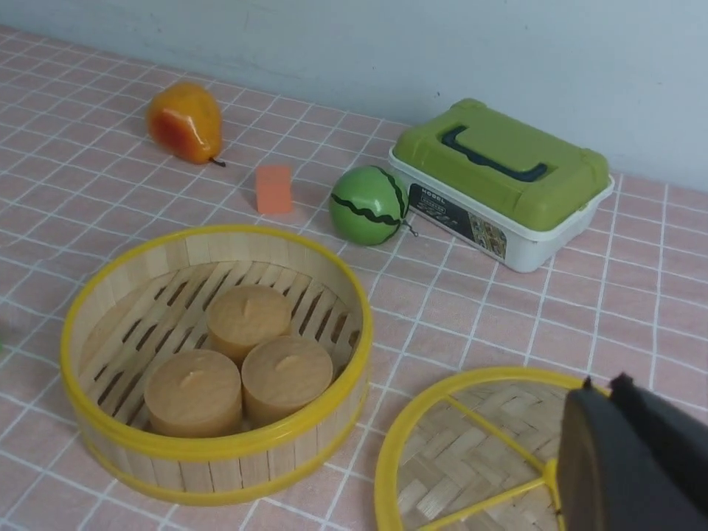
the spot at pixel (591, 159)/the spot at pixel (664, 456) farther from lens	spot at pixel (591, 159)
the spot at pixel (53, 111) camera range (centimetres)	85.7
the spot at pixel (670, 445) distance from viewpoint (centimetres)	9.1
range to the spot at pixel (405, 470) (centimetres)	45.0
